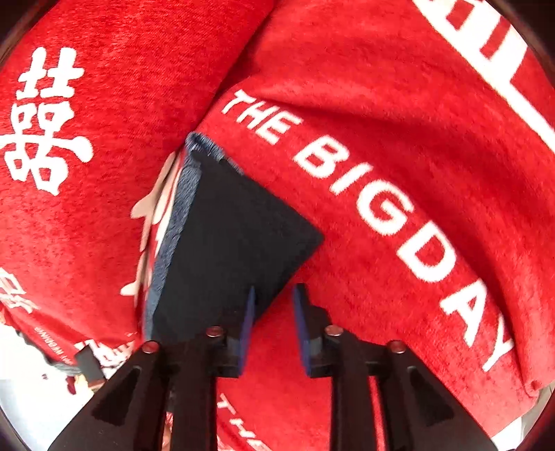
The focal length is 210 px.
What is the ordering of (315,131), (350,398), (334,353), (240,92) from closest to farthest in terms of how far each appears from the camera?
(350,398), (334,353), (315,131), (240,92)

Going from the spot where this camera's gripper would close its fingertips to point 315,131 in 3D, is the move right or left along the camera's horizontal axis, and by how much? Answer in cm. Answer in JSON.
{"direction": "right", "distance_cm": 3.2}

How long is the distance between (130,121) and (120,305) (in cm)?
41.8

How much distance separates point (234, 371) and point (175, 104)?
0.249 m

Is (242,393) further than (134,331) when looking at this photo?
No

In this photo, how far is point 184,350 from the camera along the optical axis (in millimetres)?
67

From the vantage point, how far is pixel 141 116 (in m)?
0.175

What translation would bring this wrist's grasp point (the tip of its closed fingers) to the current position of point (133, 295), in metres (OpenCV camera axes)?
(-0.319, 0.097, 0.268)

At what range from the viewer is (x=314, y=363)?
2.71 inches

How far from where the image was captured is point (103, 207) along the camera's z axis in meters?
0.222

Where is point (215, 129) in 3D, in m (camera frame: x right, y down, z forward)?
(-0.063, -0.117, 0.208)

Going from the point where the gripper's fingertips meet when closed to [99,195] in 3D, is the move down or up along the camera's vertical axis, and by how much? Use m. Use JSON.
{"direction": "up", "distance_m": 0.088}

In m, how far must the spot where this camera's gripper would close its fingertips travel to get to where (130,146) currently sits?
0.226

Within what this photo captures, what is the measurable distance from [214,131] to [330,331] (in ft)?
0.720

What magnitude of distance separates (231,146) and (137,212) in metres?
0.190

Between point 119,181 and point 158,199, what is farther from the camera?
point 158,199

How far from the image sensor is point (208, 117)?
0.218m

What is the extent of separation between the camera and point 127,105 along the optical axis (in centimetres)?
15.6

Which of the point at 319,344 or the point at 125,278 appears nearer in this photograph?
the point at 319,344

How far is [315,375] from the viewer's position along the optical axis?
0.225 ft

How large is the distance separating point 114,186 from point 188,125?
12.2 cm

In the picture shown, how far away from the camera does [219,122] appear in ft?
0.678

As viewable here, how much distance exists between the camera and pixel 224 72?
18.5 cm

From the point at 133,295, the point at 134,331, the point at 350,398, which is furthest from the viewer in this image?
the point at 134,331

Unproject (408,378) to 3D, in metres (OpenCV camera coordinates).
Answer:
(0.045, 0.047, 0.048)

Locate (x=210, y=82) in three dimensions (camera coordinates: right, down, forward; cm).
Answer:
(-7.1, -17.2, 18.7)

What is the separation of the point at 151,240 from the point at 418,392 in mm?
386
